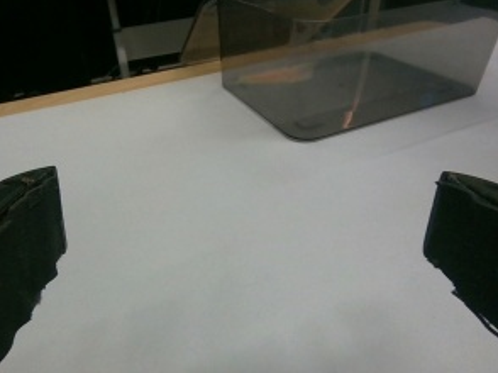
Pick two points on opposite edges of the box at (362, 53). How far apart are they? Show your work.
Real size ≈ 25.1 cm
Edges: (223, 63), (493, 44)
Size in the image = √((493 - 223)² + (63 - 44)²) = 271 px
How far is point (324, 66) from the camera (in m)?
0.271
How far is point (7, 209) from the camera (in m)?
0.070
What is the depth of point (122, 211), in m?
0.247
